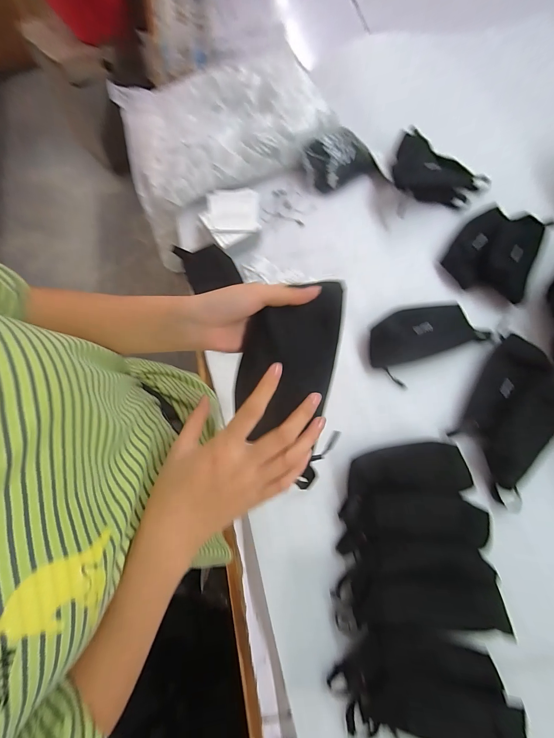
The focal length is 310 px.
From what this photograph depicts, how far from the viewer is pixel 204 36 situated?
2.961 ft

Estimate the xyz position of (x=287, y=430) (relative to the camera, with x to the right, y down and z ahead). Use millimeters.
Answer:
(7, 50, 252)

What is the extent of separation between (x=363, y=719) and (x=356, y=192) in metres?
0.88

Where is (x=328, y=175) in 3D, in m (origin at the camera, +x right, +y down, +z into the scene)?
(0.109, -0.423, 0.680)

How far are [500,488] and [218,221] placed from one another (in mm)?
697

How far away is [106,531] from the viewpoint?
21.4 centimetres

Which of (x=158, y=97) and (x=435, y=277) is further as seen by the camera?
(x=158, y=97)

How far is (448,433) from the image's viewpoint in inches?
20.88

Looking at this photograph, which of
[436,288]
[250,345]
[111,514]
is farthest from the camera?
[436,288]

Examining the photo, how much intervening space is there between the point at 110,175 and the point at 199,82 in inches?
67.86

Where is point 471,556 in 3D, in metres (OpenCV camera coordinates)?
(0.264, 0.257, 0.439)

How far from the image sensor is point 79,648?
0.608ft

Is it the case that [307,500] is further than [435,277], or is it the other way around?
[435,277]

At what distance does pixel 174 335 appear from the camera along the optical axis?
0.29 m

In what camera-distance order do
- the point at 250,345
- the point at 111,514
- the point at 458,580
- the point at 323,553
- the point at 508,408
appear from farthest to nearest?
the point at 508,408 > the point at 323,553 > the point at 458,580 > the point at 250,345 > the point at 111,514

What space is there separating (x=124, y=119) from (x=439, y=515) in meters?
1.03

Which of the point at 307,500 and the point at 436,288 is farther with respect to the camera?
the point at 436,288

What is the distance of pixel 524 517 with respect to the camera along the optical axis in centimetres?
52.7

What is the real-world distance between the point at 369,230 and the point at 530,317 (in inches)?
13.32

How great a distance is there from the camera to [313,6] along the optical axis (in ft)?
3.46

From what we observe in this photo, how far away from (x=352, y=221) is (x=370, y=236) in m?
0.05

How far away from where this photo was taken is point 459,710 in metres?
0.40

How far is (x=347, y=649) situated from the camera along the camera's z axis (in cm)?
43.4
